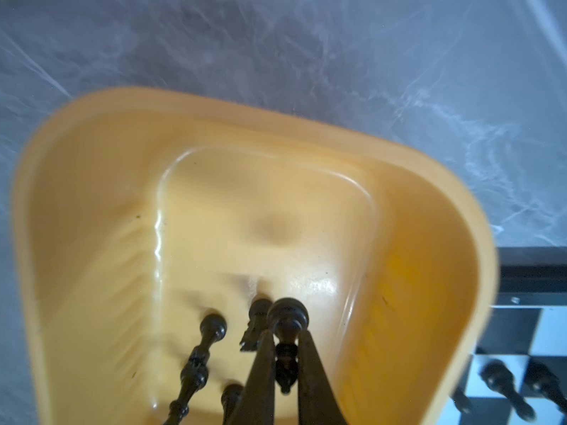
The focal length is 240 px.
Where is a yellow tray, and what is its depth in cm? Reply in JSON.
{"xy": [185, 204], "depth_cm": 14.1}
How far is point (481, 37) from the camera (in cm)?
11.5
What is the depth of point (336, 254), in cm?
14.5
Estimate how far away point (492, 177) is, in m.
0.132
